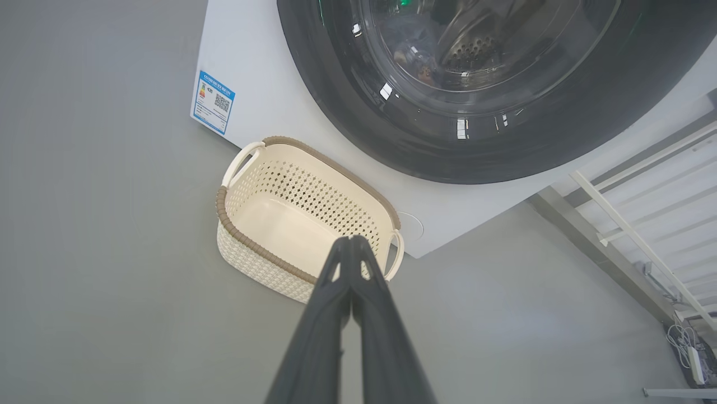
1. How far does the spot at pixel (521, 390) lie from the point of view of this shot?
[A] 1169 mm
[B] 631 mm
[B]
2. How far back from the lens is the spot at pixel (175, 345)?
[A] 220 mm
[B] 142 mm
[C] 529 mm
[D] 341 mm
[D]
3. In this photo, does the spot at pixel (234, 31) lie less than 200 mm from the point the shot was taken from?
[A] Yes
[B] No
[B]
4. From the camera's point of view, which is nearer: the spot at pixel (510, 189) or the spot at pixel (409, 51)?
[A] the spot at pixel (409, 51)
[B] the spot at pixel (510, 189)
[A]
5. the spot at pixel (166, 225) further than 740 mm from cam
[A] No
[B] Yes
[A]
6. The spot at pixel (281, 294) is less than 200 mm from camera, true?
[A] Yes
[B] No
[B]
